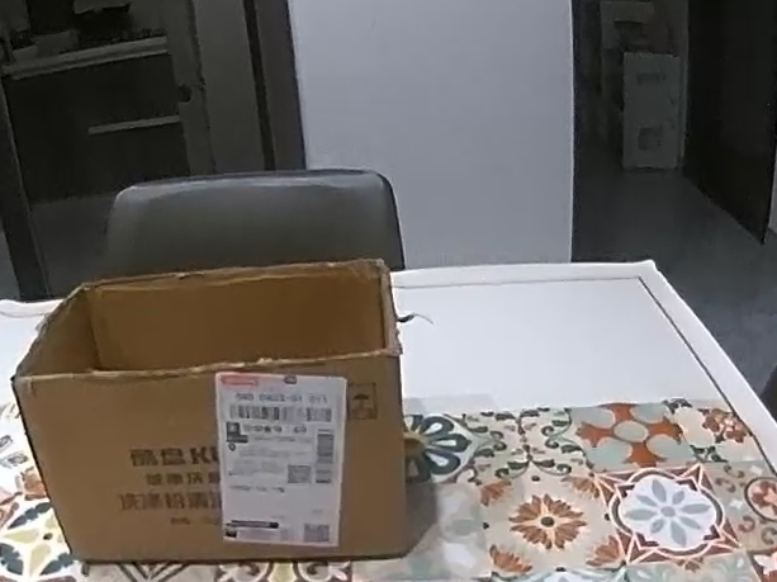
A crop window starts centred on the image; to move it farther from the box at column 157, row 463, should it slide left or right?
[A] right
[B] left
[A] right
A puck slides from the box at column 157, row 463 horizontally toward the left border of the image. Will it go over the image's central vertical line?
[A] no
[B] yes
[A] no
